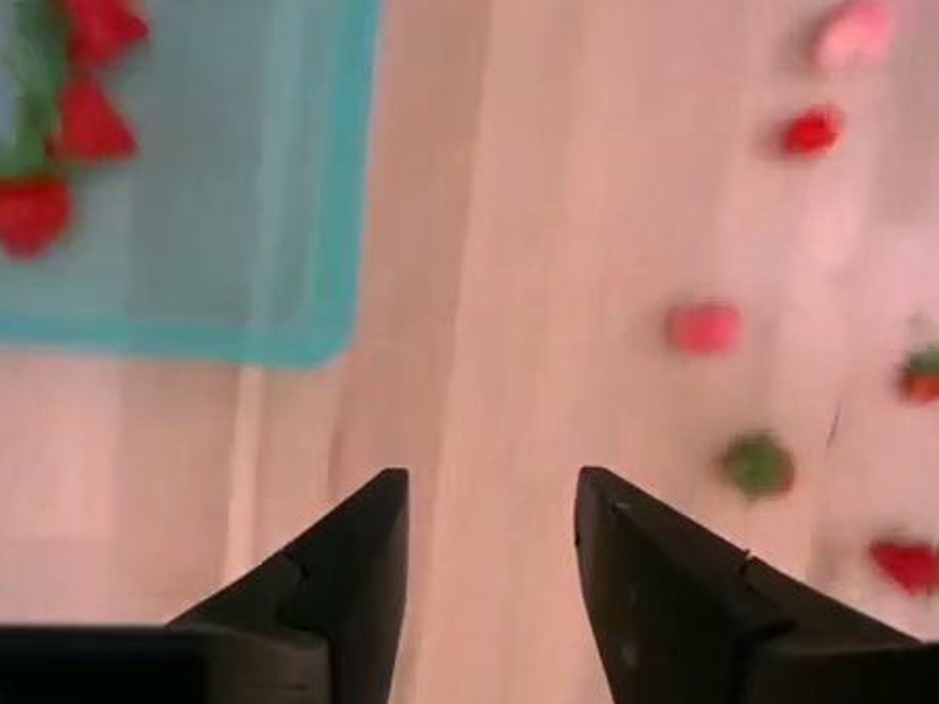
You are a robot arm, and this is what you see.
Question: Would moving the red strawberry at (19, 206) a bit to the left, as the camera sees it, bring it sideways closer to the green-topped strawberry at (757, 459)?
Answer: no

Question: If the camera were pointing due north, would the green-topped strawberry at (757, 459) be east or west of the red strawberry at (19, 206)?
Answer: east

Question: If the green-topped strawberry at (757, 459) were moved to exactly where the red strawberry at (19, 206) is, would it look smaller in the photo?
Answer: no

